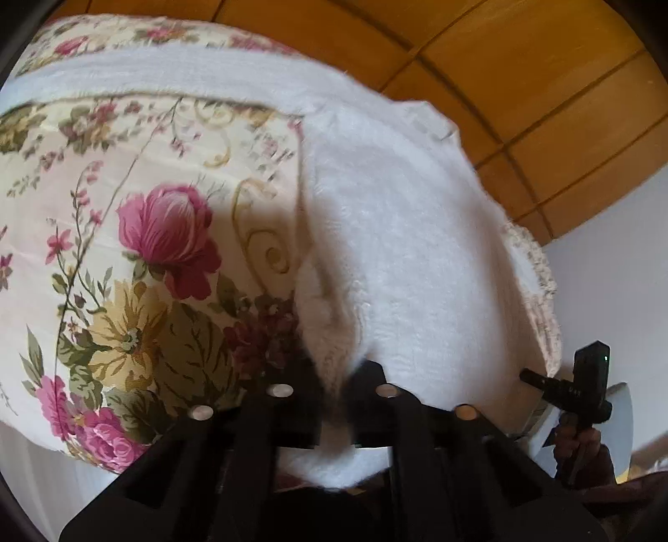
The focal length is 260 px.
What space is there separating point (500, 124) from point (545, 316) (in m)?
0.66

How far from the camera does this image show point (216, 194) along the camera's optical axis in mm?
150

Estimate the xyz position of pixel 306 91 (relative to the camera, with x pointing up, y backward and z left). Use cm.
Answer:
(21.0, -23.5, 3.1)

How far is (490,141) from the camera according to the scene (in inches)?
21.17

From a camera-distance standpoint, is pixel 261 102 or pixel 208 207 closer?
pixel 208 207

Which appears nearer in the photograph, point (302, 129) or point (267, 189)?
point (267, 189)

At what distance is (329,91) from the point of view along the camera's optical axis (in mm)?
254

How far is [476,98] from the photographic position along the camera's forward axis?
0.43 meters

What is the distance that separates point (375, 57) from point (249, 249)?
0.51m

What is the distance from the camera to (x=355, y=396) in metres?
0.08

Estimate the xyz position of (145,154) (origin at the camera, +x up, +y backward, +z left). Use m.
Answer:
(0.087, -0.131, 0.134)

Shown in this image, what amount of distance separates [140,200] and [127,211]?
0.01 metres

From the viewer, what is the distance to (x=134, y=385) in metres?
0.08

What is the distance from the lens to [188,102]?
6.69 inches

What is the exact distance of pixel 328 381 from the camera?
0.312 ft

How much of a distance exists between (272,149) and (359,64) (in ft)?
1.32

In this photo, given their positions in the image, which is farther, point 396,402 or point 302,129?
point 302,129
